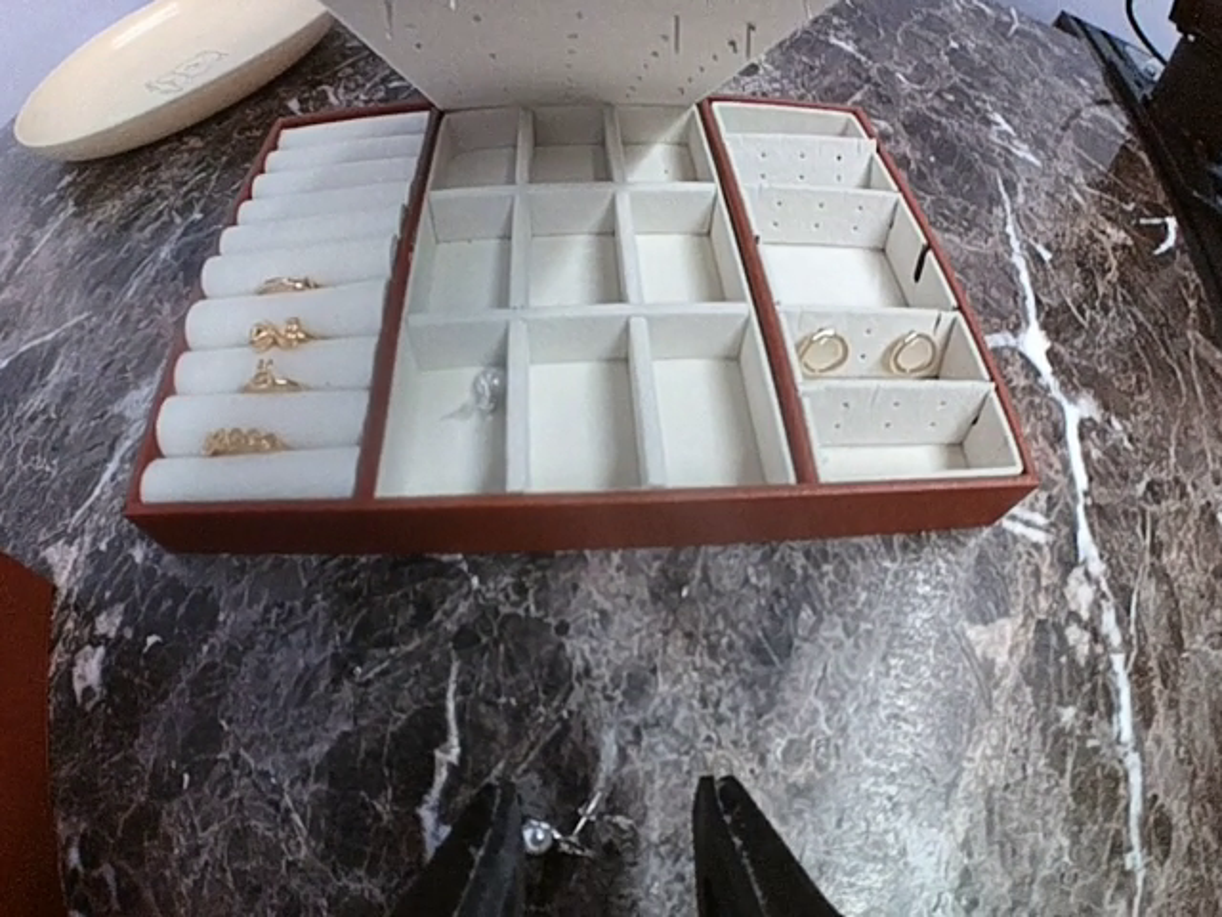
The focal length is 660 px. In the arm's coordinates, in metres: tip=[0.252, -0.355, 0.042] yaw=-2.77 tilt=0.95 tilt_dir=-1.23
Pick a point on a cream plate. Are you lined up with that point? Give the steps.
Cream plate: at (176, 62)
Where the gripper would land, going straight down: (605, 810)
Offset right in the image ≈ -0.238 m
Offset up in the image ≈ 0.339 m
Image right, in the arm's axes = (cos(yaw), sin(yaw)) = (cos(-2.77), sin(-2.77)) = (-0.932, -0.363)
Image up, in the arm's axes = (-sin(yaw), cos(yaw)) = (0.363, -0.932)
Move = offset right · image right + offset up · image up = -0.238 · (-0.932, -0.363) + 0.339 · (0.363, -0.932) = (0.345, -0.230) m
Target = tip + move = (0.252, -0.355) + (0.345, -0.230) = (0.597, -0.585) m
Length of the move = √(0.345² + (-0.230)²) = 0.415 m
Lined up (within 0.02 m)? 0.415 ≥ 0.02, so no
